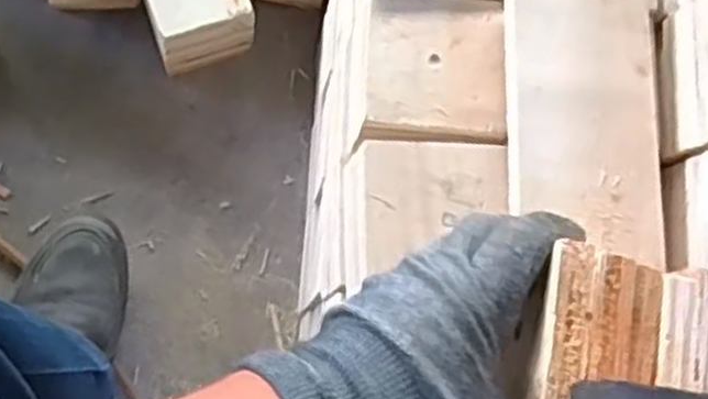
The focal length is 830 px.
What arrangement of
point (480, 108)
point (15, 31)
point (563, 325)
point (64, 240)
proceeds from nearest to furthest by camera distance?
point (563, 325) → point (480, 108) → point (64, 240) → point (15, 31)

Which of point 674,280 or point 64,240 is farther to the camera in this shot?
point 64,240

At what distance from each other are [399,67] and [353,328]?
199 millimetres

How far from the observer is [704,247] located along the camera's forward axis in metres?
0.490

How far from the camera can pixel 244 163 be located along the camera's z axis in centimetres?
79.9

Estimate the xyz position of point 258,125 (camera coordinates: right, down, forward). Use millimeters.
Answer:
(-96, -74, 815)

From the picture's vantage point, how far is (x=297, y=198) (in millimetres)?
798

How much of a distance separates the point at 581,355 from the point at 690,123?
19.8 centimetres

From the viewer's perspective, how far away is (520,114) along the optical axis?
0.500 m

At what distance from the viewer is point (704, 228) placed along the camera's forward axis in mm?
494

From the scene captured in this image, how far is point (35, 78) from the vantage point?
80.0 centimetres

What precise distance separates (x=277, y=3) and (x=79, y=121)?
0.236 m

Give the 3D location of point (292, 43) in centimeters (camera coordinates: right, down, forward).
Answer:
(-6.4, -16.1, 84.1)

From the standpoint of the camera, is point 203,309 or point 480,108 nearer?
point 480,108

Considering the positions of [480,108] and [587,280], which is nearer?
[587,280]

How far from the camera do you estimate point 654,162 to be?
1.674ft

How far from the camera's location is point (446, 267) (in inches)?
15.62

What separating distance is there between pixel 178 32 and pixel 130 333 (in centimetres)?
27.8

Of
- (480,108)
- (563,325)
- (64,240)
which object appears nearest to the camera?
(563,325)

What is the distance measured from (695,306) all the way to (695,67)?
17.9 cm

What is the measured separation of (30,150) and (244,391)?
0.527 metres

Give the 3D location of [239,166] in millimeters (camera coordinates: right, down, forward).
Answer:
(-113, -32, 798)

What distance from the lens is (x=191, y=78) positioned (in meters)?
0.820
